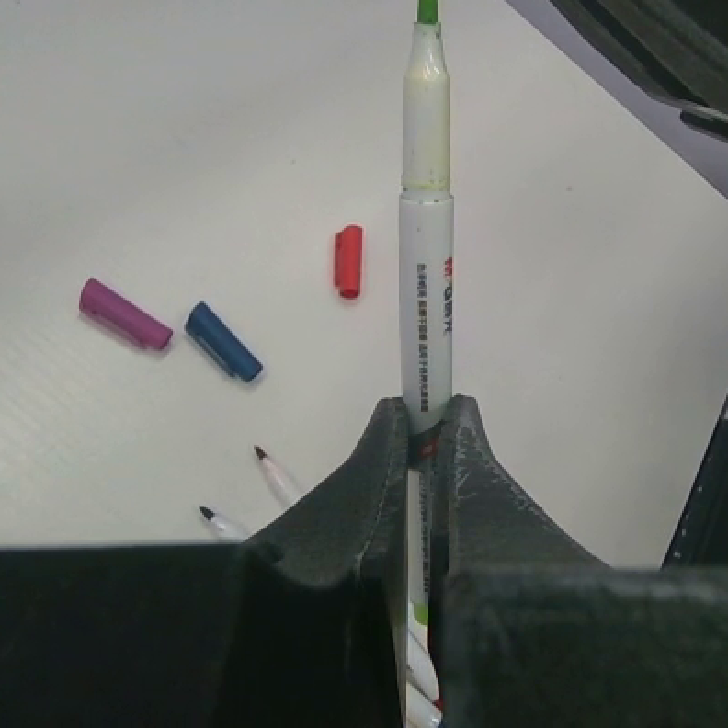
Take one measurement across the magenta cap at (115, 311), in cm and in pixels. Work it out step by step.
True span ≈ 4.2 cm
Opposite edges: (81, 291), (167, 343)
Span in the image = √((167 - 81)² + (343 - 291)²) = 100 px
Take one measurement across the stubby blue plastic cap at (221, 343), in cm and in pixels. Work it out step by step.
True span ≈ 4.1 cm
Opposite edges: (191, 313), (254, 377)
Span in the image = √((254 - 191)² + (377 - 313)²) = 90 px
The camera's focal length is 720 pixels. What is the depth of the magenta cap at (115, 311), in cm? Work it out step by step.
Depth = focal length × true span / span in the image = 720 × 4.2 / 100 = 30.2 cm
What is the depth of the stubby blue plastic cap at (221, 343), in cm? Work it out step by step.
Depth = focal length × true span / span in the image = 720 × 4.1 / 90 = 32.8 cm
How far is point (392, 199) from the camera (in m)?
0.426
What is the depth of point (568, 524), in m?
0.366
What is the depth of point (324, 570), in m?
0.067
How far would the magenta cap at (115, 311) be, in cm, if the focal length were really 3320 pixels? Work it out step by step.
Depth = focal length × true span / span in the image = 3320 × 4.2 / 100 = 139.4 cm
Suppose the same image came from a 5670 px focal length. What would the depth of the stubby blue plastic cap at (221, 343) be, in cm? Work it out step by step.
Depth = focal length × true span / span in the image = 5670 × 4.1 / 90 = 258.3 cm
